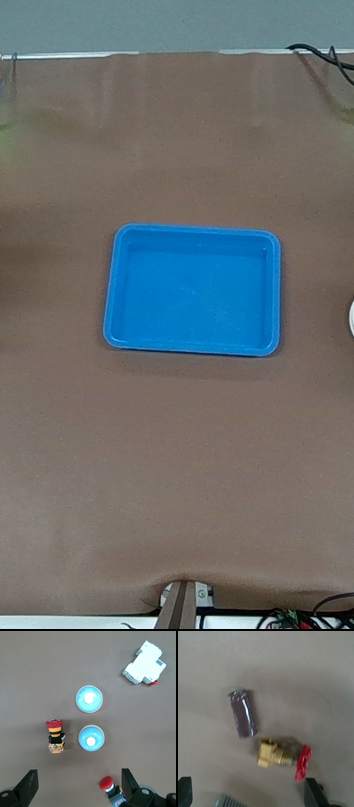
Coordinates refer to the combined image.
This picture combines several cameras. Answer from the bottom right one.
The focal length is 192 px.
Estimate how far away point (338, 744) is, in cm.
28.4
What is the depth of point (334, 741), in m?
0.283
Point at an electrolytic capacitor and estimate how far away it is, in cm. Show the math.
Location: (243, 713)
Edge pixels: (237, 690), (247, 737)
Span in pixels = √((247 - 237)² + (737 - 690)²) = 48 px
True span ≈ 6.7 cm
Depth = focal length · true span / span in pixels = 192 · 6.7 / 48 = 26.8 cm
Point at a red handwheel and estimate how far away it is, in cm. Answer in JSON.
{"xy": [303, 763], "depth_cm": 25.3}
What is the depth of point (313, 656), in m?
0.250
